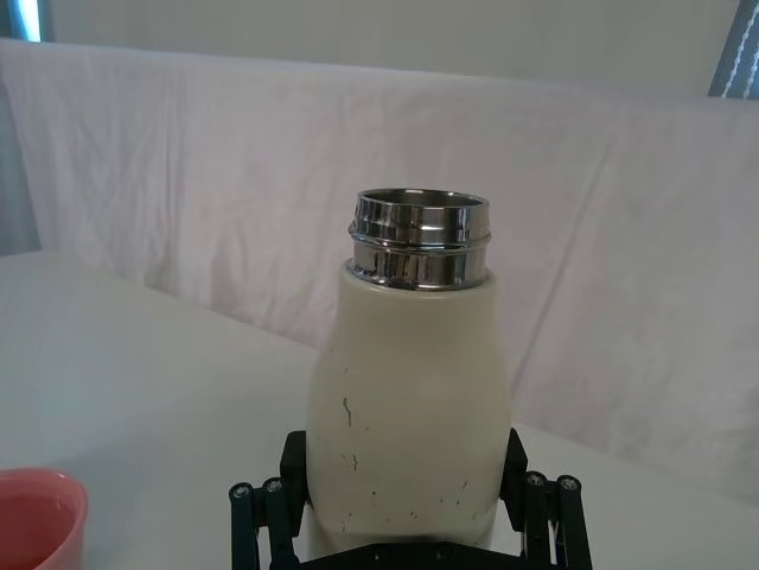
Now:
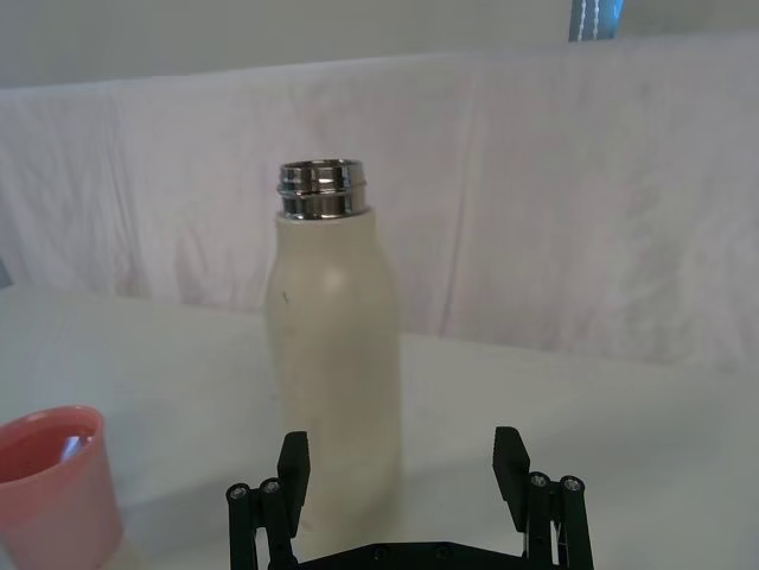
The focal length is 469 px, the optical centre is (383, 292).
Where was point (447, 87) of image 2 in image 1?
[575, 127]
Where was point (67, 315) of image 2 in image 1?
[86, 298]
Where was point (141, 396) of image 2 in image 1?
[148, 427]
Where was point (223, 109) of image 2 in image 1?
[302, 106]
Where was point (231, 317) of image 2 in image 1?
[265, 339]
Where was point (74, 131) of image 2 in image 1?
[135, 100]
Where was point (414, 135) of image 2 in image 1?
[521, 176]
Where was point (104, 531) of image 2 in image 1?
out of view
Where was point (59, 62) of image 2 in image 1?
[136, 27]
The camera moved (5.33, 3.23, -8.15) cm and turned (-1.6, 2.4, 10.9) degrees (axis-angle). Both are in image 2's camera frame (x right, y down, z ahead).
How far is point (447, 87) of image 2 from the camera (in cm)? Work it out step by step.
In image 1: (575, 127)
Lens distortion: small
Without the rotation = (575, 127) rotated by (1.6, -2.4, -10.9) degrees = (519, 83)
Disparity in x = 519 - 447 = 72 px
Pixels from centre = 519 - 383 = 136 px
Depth = (focal length * move right - pixels from centre * move ahead) / disparity = (469 * 5.33 - 136 * (-8.15)) / 72 = (2499.77 - (-1108.4)) / 72 = 3608.17 / 72 = 50.1 cm
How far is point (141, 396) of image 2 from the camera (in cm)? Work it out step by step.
In image 1: (148, 427)
Lens distortion: small
Without the rotation = (148, 427) rotated by (1.6, -2.4, -10.9) degrees = (154, 460)
Disparity in y = 460 - 396 = 64 px
Pixels from centre = 460 - 292 = 168 px
Depth = (focal length * move down - pixels from centre * move ahead) / disparity = (469 * 3.23 - 168 * (-8.15)) / 64 = (1514.87 - (-1369.2)) / 64 = 2884.07 / 64 = 45.1 cm
